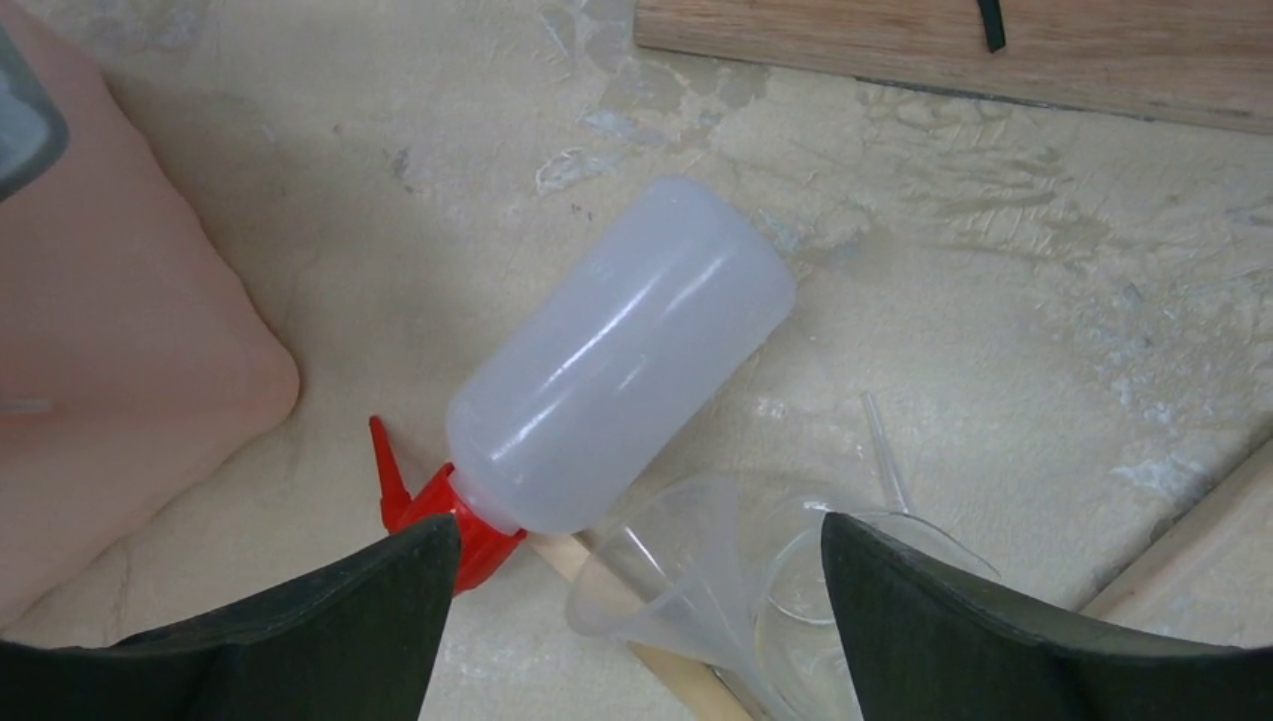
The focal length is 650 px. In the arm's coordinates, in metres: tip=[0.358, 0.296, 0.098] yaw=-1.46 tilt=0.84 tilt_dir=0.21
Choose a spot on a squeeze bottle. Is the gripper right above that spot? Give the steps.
Squeeze bottle: pixel (625, 355)
Spot straight below the gripper: (662, 496)
Error right in the image ≈ -0.006 m
Error up in the image ≈ 0.043 m
Image right, in the arm's axes = (cos(yaw), sin(yaw)) = (cos(-1.46), sin(-1.46)) = (0.111, -0.994)
Image up, in the arm's axes = (-sin(yaw), cos(yaw)) = (0.994, 0.111)
Move = error right × image right + error up × image up = -0.006 × (0.111, -0.994) + 0.043 × (0.994, 0.111) = (0.042, 0.011) m
Goal = tip + move = (0.358, 0.296) + (0.042, 0.011) = (0.400, 0.307) m
Length of the move = √(0.042² + 0.011²) = 0.043 m
Lined up (within 0.02 m)? 0.043 ≥ 0.02, so no
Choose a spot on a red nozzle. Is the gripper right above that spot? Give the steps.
Red nozzle: pixel (395, 503)
Spot straight below the gripper: (662, 496)
Error right in the image ≈ -0.087 m
Error up in the image ≈ -0.001 m
Image right, in the arm's axes = (cos(yaw), sin(yaw)) = (cos(-1.46), sin(-1.46)) = (0.111, -0.994)
Image up, in the arm's axes = (-sin(yaw), cos(yaw)) = (0.994, 0.111)
Move = error right × image right + error up × image up = -0.087 × (0.111, -0.994) + (-0.001) × (0.994, 0.111) = (-0.011, 0.086) m
Goal = tip + move = (0.358, 0.296) + (-0.011, 0.086) = (0.347, 0.382) m
Length of the move = √((-0.011)² + 0.086²) = 0.087 m
Lined up (within 0.02 m)? 0.087 ≥ 0.02, so no
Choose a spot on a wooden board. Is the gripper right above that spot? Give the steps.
Wooden board: pixel (961, 45)
Spot straight below the gripper: (662, 496)
Error right in the image ≈ 0.103 m
Error up in the image ≈ 0.151 m
Image right, in the arm's axes = (cos(yaw), sin(yaw)) = (cos(-1.46), sin(-1.46)) = (0.111, -0.994)
Image up, in the arm's axes = (-sin(yaw), cos(yaw)) = (0.994, 0.111)
Move = error right × image right + error up × image up = 0.103 × (0.111, -0.994) + 0.151 × (0.994, 0.111) = (0.162, -0.086) m
Goal = tip + move = (0.358, 0.296) + (0.162, -0.086) = (0.520, 0.210) m
Length of the move = √(0.162² + (-0.086)²) = 0.183 m
Lined up (within 0.02 m)? 0.183 ≥ 0.02, so no
